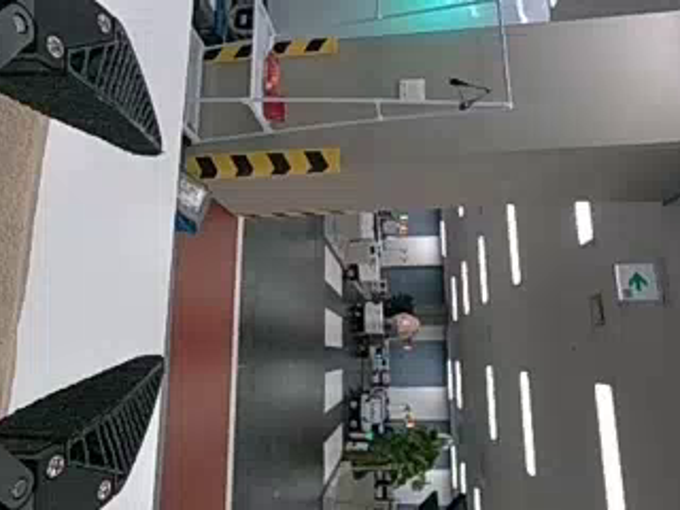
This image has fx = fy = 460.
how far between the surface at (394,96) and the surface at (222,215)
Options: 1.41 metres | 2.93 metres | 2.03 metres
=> 1.41 metres
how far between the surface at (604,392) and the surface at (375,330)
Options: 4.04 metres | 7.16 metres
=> 7.16 metres
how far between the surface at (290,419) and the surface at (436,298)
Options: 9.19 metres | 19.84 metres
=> 9.19 metres
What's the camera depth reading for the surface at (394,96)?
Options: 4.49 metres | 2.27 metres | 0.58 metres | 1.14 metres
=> 2.27 metres
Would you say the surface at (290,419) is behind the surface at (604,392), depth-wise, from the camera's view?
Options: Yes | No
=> Yes
